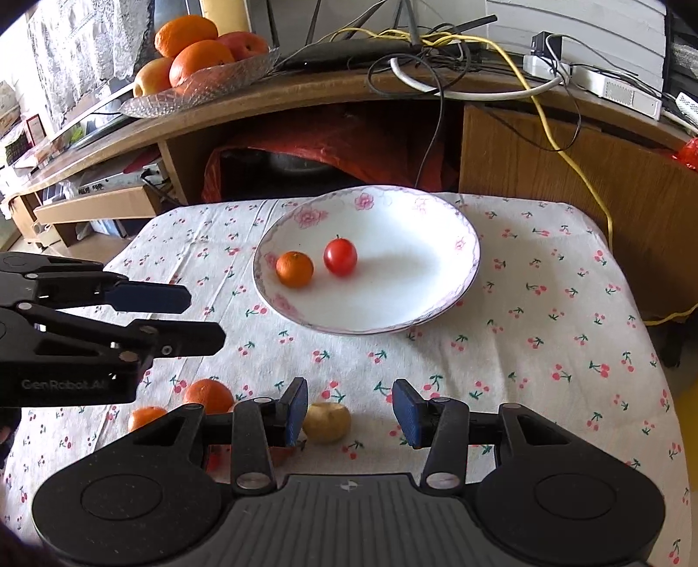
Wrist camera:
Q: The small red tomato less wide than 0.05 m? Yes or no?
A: Yes.
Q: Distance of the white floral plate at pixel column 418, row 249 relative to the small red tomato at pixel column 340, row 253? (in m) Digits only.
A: 0.069
